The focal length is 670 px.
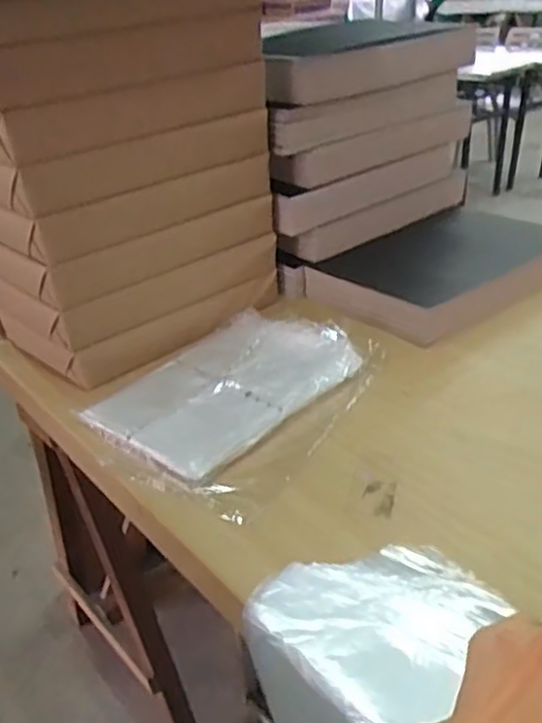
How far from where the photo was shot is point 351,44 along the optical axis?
114.8 cm

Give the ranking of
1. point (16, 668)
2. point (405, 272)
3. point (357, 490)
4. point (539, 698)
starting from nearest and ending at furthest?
point (539, 698) → point (357, 490) → point (405, 272) → point (16, 668)

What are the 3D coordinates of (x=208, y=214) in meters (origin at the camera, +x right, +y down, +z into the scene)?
(-0.100, -0.231, 1.077)

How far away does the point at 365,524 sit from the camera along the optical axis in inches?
27.91

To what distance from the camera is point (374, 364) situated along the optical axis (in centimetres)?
98.0

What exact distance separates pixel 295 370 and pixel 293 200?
1.219 feet

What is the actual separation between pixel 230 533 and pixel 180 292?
48.7 centimetres

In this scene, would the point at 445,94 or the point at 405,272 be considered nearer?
the point at 445,94

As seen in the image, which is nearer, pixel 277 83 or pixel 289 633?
pixel 289 633

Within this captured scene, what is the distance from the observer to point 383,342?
1.035 metres

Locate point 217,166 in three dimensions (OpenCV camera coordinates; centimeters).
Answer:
(-8.4, -29.9, 105.9)

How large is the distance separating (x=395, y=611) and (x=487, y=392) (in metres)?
0.457

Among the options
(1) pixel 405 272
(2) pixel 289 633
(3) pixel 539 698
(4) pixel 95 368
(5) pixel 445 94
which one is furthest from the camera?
(1) pixel 405 272

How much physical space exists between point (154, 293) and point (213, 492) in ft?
1.326

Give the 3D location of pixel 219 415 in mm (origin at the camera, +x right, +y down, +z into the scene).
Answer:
(-68, 71, 873)

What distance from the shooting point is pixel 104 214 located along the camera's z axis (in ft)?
3.168

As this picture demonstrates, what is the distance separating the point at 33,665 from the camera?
1.668 meters

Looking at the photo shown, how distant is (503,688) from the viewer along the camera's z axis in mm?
284

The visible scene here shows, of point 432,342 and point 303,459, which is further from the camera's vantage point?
point 432,342

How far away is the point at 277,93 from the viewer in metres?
1.076

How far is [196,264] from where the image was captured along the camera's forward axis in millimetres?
1085

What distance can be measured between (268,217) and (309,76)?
224 mm

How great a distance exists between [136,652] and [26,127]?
109.0 centimetres
